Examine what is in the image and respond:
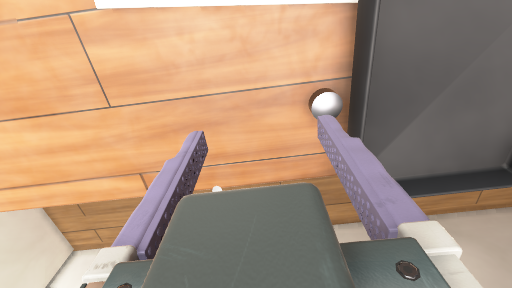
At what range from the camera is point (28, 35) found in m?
0.265

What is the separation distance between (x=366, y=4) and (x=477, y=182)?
31.3 cm

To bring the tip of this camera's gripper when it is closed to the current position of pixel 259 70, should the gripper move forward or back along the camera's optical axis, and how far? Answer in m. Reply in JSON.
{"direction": "forward", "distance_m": 0.122}

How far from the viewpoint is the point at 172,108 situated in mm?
312

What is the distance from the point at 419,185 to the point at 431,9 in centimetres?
23.8

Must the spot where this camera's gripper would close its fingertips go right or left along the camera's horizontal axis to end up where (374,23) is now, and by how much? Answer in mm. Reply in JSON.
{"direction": "right", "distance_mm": 111}

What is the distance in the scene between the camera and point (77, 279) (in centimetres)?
138.5

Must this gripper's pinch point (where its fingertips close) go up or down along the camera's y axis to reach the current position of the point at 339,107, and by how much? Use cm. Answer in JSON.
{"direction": "up", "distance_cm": 3.9}

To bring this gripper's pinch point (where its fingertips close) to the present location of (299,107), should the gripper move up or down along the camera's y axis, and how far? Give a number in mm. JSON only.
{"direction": "up", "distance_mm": 42}

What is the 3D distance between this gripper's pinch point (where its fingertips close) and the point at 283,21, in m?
0.165

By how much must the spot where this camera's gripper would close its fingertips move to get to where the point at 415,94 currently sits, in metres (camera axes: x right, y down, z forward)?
(0.204, -0.057, 0.133)

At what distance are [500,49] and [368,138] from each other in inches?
6.97

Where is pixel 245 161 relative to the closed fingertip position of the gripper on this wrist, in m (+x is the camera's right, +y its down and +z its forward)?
(-0.020, 0.034, 0.187)

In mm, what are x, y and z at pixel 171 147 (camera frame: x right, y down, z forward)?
(-124, 5, 341)

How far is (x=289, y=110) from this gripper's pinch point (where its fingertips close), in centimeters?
15.9

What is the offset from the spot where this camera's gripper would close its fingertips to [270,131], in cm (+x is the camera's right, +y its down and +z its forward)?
(1.7, -1.0, 16.3)

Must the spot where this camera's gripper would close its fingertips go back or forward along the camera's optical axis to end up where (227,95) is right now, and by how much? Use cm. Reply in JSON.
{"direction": "forward", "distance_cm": 13.6}

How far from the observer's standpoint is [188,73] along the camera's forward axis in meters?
0.290

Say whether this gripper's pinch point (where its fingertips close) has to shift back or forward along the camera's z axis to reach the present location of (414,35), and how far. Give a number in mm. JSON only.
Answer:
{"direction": "forward", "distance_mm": 98}

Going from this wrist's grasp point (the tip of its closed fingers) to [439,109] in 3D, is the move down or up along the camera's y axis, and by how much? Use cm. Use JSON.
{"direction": "up", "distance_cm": 3.9}
